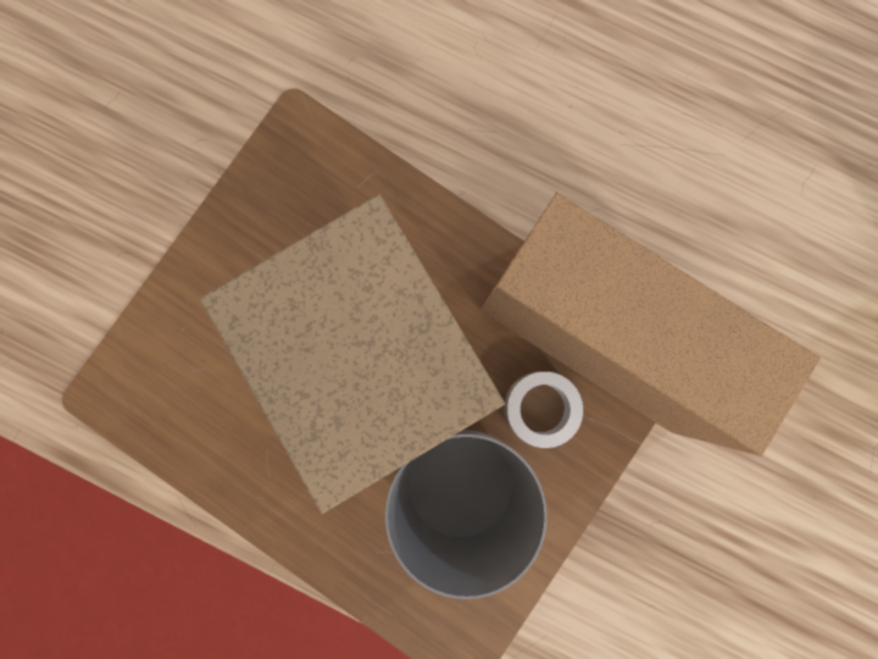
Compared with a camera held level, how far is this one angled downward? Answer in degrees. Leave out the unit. 86
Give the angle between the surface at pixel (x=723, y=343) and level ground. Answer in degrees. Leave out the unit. 0
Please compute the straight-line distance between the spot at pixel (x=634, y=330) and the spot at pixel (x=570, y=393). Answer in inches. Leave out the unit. 4.0
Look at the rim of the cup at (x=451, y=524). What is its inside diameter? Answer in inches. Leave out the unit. 3.1
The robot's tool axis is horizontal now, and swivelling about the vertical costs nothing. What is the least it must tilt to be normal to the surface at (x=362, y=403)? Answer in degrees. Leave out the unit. 90
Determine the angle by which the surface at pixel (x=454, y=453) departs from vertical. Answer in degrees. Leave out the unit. 90
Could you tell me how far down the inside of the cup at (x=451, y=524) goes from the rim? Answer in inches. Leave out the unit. 3.4
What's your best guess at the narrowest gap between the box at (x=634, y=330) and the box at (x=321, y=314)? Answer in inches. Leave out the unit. 1.2
